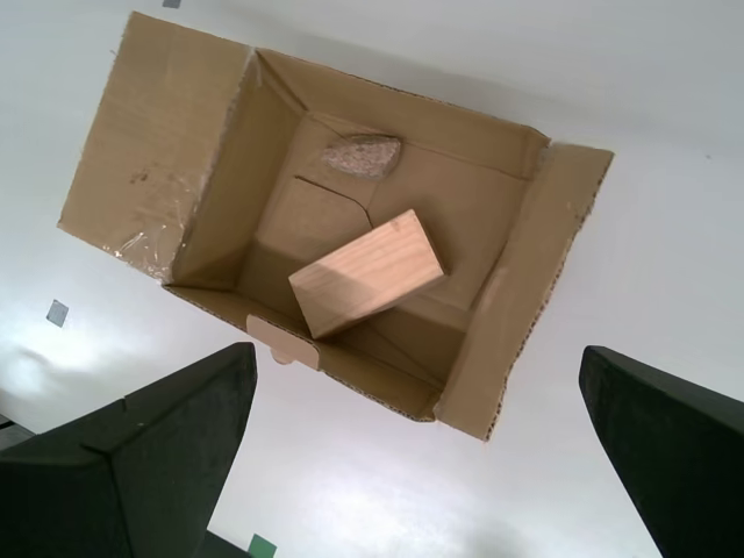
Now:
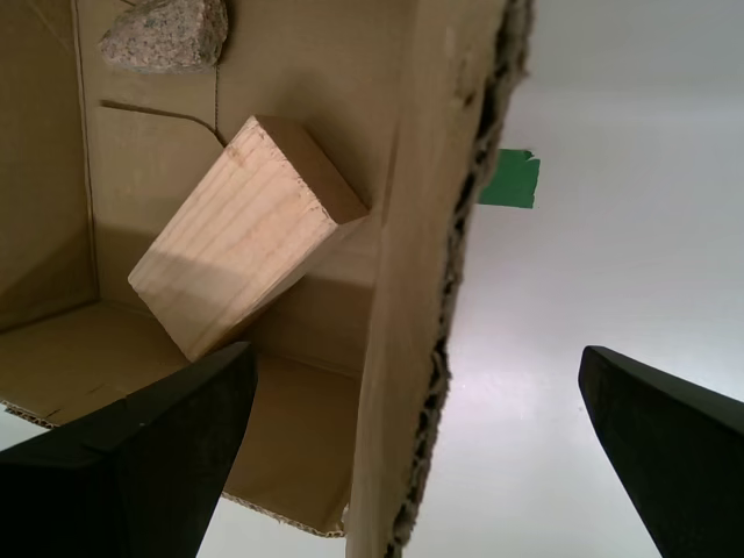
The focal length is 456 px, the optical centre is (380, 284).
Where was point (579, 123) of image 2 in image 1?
[567, 259]
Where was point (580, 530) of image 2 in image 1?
[530, 509]
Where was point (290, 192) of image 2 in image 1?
[422, 251]
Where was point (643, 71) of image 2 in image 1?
[600, 242]
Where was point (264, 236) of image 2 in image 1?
[396, 270]
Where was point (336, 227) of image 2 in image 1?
[441, 275]
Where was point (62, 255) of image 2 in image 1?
[234, 254]
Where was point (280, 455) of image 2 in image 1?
[385, 388]
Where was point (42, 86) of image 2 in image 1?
[272, 158]
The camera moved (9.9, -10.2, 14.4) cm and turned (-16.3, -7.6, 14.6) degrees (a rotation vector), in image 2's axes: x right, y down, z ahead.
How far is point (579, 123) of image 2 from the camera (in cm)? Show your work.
In image 1: (567, 259)
Lens distortion: small
Corrected for the turn = (567, 259) rotated by (16.3, 7.6, -14.6) degrees = (628, 54)
Shift in y = 54 - 123 = -69 px
Pixels from centre = 54 - 284 = -230 px
Depth = (focal length * move down - pixels from centre * move ahead) / shift = (456 * (-10.2) - (-230) * 14.4) / (-69) = (-4651.2 - (-3312)) / (-69) = -1339.2 / (-69) = 19.4 cm
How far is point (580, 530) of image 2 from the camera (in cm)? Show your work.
In image 1: (530, 509)
Lens distortion: small
Corrected for the turn = (530, 509) rotated by (16.3, 7.6, -14.6) degrees = (620, 324)
Shift in y = 324 - 530 = -206 px
Pixels from centre = 324 - 284 = 40 px
Depth = (focal length * move down - pixels from centre * move ahead) / shift = (456 * (-10.2) - 40 * 14.4) / (-206) = (-4651.2 - 576) / (-206) = -5227.2 / (-206) = 25.4 cm
